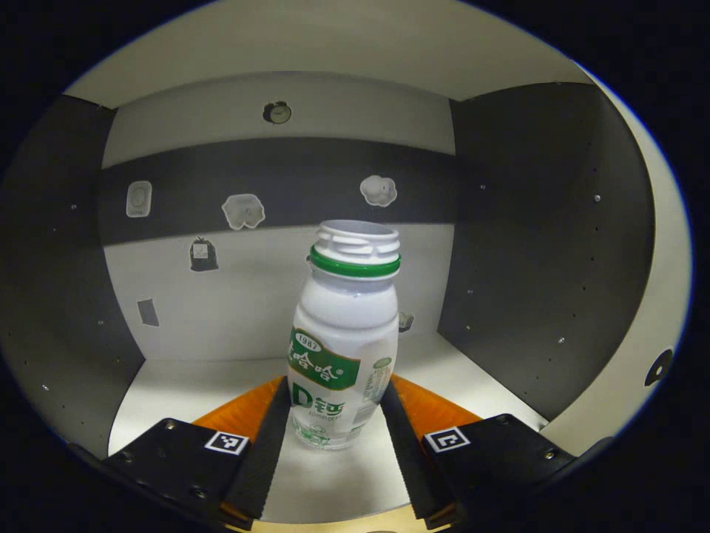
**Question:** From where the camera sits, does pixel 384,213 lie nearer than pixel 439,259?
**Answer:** yes

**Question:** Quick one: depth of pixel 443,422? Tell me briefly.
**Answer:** Roughly 7.8 centimeters from the viewpoint.

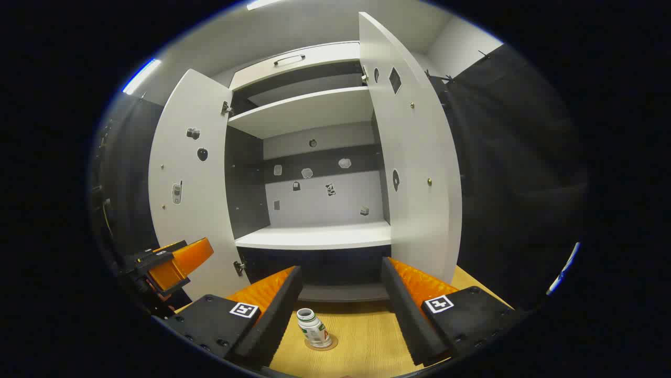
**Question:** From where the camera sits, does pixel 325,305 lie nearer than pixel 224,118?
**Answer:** no

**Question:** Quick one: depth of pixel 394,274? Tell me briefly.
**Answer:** Roughly 11.1 centimeters from the viewpoint.

